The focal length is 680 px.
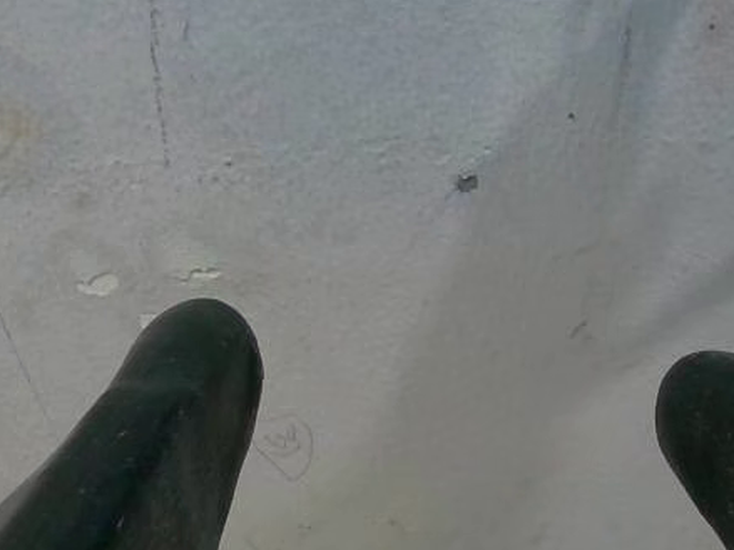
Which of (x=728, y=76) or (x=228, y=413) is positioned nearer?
(x=228, y=413)

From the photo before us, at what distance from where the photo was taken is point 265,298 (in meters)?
0.27

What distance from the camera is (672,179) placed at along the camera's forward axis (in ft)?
0.79

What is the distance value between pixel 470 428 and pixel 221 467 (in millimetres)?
224

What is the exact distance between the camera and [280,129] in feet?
0.79

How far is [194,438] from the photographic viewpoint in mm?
75

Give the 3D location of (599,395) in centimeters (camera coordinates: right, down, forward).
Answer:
(10.0, 5.2, 28.4)

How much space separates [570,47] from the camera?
22.2 cm

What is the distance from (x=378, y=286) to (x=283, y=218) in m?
0.04

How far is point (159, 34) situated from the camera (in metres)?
0.23

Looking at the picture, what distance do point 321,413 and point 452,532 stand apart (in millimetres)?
94

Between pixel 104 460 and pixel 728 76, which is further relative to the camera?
pixel 728 76

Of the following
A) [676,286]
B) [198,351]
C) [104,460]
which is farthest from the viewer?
[676,286]

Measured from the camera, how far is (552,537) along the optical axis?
0.32 metres

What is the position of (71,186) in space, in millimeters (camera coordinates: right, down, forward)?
(-106, -31, 256)

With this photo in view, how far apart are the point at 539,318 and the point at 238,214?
12.3cm

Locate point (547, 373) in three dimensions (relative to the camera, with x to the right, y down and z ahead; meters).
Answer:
(0.076, 0.042, 0.281)

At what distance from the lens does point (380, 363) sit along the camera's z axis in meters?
0.28

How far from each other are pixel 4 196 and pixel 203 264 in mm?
73

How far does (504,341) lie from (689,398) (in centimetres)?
18.2

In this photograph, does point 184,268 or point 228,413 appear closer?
point 228,413

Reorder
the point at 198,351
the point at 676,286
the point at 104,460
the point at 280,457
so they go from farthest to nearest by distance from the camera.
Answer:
the point at 280,457, the point at 676,286, the point at 198,351, the point at 104,460

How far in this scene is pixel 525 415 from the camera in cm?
29.1
